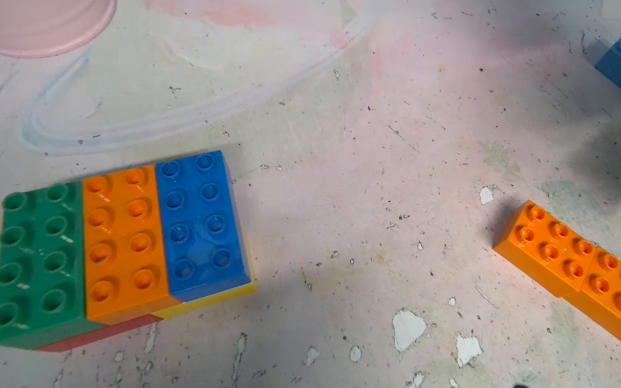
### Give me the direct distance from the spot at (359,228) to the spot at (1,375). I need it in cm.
~18.5 cm.

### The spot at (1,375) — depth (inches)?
~7.5 in.

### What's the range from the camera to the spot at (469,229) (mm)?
~206 mm.

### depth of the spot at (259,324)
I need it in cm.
~19.2 cm.

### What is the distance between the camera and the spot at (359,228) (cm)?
~21.0 cm.

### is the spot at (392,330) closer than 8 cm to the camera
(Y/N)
N.

